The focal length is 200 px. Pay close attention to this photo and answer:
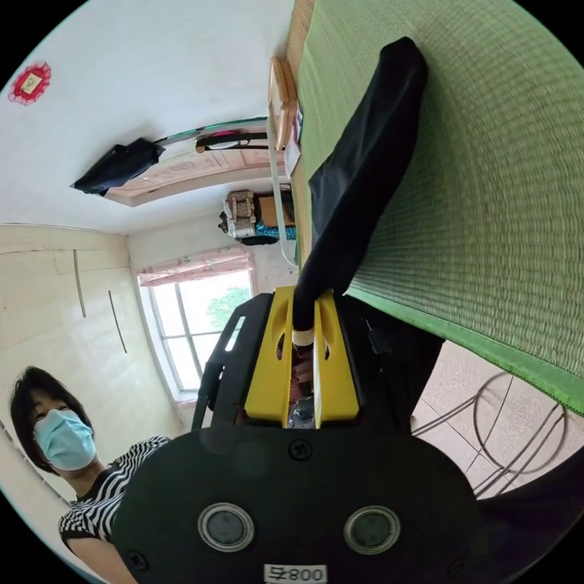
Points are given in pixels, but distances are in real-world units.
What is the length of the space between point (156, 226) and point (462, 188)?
415.8 cm

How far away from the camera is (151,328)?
3687mm

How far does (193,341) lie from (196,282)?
1.29m

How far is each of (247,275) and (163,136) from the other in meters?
2.72

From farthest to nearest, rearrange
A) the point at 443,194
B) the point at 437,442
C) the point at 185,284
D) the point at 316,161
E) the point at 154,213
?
the point at 185,284 → the point at 154,213 → the point at 437,442 → the point at 316,161 → the point at 443,194

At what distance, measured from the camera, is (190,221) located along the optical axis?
3.23 m

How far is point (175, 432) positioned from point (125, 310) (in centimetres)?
305.5

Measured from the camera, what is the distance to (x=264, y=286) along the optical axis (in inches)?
141.18

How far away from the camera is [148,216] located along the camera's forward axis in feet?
8.65

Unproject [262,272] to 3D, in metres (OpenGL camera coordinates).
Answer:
(-0.530, 0.348, -3.541)

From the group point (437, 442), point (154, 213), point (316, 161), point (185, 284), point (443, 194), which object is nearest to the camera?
point (443, 194)

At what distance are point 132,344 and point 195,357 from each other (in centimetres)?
138.7

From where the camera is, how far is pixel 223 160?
1.70m

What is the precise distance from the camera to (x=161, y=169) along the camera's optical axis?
1.50m

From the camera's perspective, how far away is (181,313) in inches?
147.76

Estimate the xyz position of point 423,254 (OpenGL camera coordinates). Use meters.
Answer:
(0.148, 0.043, -0.198)

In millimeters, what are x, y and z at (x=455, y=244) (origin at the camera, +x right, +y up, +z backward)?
(151, 46, -148)

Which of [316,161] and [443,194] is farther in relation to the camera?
[316,161]

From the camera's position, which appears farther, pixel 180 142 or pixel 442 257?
pixel 180 142

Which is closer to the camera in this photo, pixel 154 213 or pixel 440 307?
pixel 440 307

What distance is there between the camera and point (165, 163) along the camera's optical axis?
55.03 inches

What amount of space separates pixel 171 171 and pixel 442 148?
2309 mm

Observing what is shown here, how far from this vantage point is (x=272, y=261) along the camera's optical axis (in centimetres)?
350.0
